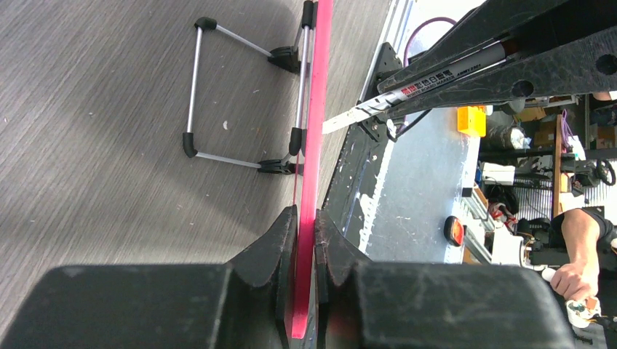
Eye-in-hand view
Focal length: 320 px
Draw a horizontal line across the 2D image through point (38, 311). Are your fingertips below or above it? above
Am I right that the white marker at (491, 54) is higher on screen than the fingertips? yes
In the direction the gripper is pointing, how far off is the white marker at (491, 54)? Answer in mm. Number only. 77
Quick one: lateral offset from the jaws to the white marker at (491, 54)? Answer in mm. right by 102
